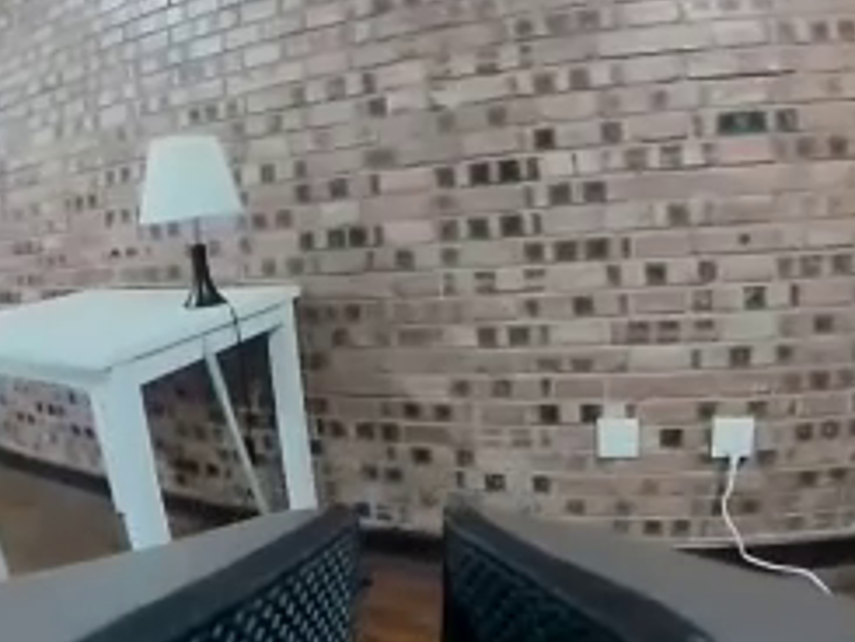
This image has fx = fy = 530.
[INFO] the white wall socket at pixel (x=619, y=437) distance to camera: 1.093 m
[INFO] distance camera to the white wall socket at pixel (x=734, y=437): 1.010 m
